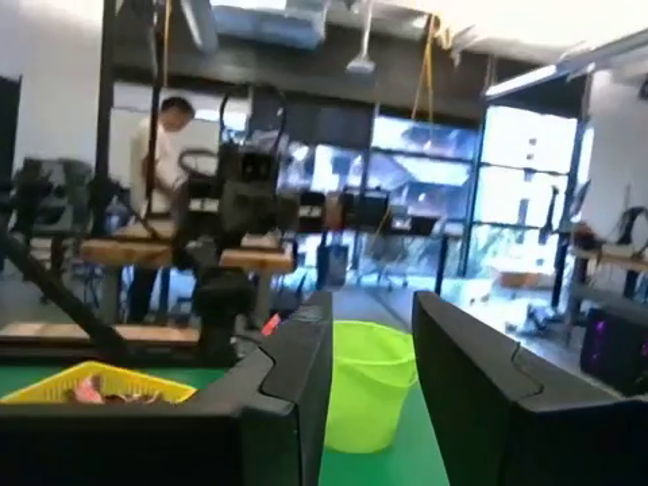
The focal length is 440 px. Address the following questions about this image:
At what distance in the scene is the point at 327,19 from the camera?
378.7cm

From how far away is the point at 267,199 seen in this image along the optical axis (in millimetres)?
541

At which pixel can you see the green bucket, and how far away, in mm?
(367,378), 478 mm

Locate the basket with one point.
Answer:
(100, 389)

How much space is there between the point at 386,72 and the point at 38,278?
12.031ft

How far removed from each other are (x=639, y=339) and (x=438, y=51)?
2782 mm

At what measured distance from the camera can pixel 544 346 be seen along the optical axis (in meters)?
2.810

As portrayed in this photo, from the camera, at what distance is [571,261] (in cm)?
289.3

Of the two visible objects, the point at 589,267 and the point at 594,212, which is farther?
the point at 594,212

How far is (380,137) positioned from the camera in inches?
150.56

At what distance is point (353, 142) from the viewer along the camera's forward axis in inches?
149.67

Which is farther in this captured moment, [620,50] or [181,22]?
[181,22]

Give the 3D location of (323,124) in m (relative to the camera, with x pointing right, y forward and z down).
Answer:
(-0.003, 3.797, -1.037)

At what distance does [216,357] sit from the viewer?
695 millimetres

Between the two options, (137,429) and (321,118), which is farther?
(321,118)

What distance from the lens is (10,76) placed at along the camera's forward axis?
2877 millimetres

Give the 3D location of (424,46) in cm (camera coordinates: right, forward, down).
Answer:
(90.0, 380.8, -175.4)

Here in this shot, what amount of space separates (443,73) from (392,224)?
166.8 centimetres

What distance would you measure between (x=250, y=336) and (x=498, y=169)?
11.364 ft

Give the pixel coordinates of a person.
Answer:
(168, 149)
